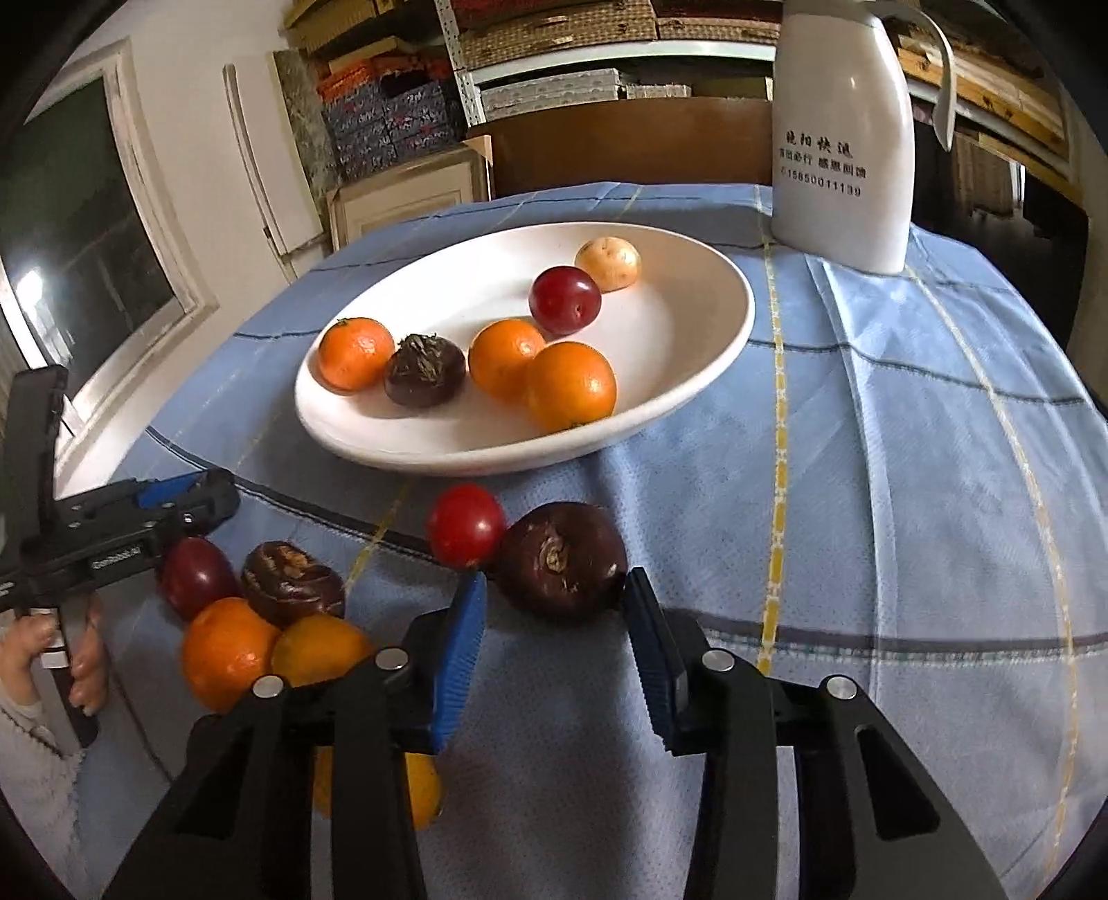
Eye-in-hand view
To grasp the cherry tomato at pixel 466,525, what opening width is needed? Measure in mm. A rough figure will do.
25 mm.

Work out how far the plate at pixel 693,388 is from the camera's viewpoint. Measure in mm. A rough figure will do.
142 mm.

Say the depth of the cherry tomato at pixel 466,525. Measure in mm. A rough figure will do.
137 mm.

